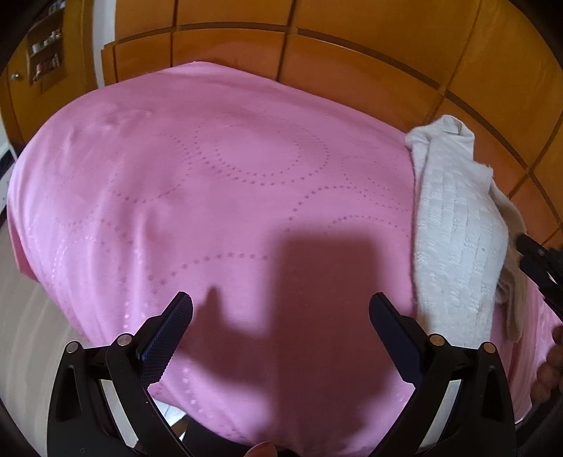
Question: I'm wondering how far the wooden panelled wall near (317,53) is from the spot at pixel (268,403). In cm, please. No need to be exact.
Answer: 62 cm.

Question: How far does the wooden panelled wall near (317,53) lie from the point of view of this shot? In cm, please. No need to be exact.
Answer: 39 cm.

Question: dist the spot at pixel (228,317) to the spot at pixel (405,235)? In cm, please. No need to be exact.
Answer: 17 cm.

Question: depth of the spot at pixel (228,317)
In cm, please. No need to be exact.
Answer: 12 cm.

Question: Let me know the depth of the spot at pixel (213,347). In cm, please. No need to be exact.
Answer: 11 cm.

Question: distance camera the spot at pixel (268,403)
In cm, please. No need to be exact.
Answer: 9 cm.

Question: How far apart, point to point, are the spot at pixel (381,238) and the spot at pixel (342,346)? In cm, please. No need to be exact.
Answer: 10 cm.

